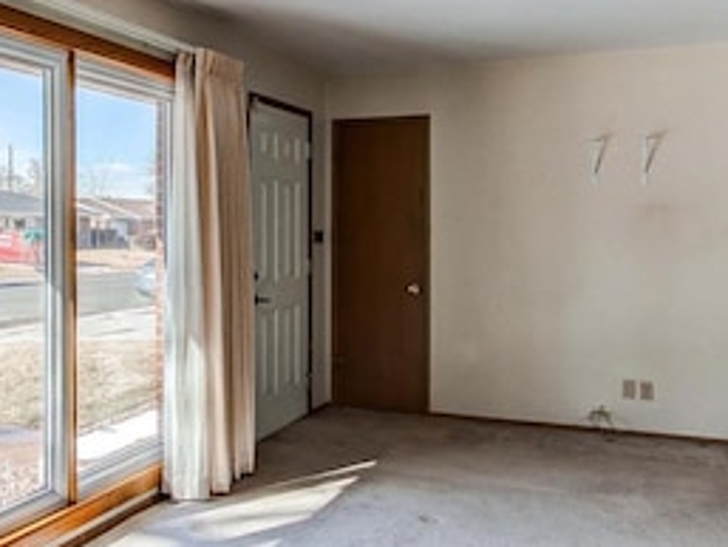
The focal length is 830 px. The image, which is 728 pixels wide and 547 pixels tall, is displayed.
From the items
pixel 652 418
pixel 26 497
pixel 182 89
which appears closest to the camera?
pixel 26 497

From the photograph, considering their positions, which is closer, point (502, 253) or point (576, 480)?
point (576, 480)

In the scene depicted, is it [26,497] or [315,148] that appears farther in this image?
[315,148]

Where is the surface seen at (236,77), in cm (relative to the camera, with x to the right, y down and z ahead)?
(-69, -104, 429)

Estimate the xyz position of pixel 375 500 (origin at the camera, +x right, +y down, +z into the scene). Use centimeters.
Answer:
(3, 108, 409)

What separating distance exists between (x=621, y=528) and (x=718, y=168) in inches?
98.9

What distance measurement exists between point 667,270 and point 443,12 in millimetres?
2296

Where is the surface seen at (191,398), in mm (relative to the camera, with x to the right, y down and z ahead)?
(-856, 600, 3973)

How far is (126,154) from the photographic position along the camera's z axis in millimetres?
3804

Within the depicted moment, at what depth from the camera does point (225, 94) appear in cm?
418

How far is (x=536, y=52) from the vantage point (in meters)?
5.42

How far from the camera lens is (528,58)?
557cm

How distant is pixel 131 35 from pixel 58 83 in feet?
1.77

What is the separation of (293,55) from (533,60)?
1.60m

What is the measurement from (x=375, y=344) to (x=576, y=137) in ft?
6.51

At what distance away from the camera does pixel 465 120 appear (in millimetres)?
5765

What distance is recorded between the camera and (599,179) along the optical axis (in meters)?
5.54

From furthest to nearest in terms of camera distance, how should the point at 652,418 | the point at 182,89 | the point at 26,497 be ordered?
the point at 652,418, the point at 182,89, the point at 26,497

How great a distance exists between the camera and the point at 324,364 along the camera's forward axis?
6.08 m

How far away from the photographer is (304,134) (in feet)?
18.7

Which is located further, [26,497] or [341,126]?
[341,126]

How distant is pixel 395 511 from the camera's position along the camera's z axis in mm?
3950

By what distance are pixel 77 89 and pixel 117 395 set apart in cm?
143
